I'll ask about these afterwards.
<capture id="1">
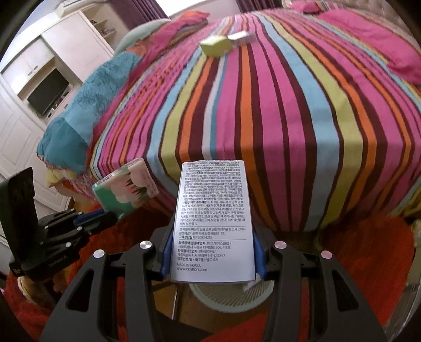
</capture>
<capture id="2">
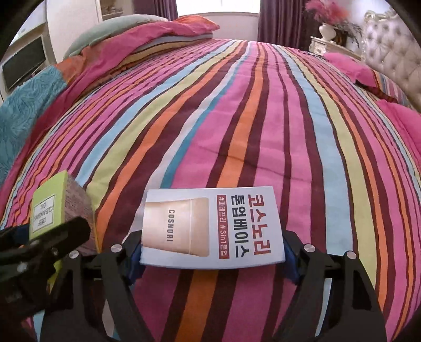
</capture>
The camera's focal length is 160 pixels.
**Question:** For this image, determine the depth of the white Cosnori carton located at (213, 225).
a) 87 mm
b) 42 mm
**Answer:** a) 87 mm

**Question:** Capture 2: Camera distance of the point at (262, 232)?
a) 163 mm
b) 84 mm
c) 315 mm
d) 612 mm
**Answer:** b) 84 mm

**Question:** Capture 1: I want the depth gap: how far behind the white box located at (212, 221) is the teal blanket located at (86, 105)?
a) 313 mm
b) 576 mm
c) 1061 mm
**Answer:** a) 313 mm

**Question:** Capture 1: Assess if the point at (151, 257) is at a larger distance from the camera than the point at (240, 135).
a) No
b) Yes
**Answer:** a) No

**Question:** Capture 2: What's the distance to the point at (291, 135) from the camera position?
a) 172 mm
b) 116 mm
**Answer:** a) 172 mm

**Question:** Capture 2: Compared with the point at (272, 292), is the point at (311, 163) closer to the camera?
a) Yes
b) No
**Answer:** b) No

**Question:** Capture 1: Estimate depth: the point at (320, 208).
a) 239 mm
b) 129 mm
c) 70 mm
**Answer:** a) 239 mm

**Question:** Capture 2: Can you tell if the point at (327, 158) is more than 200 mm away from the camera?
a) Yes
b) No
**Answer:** b) No

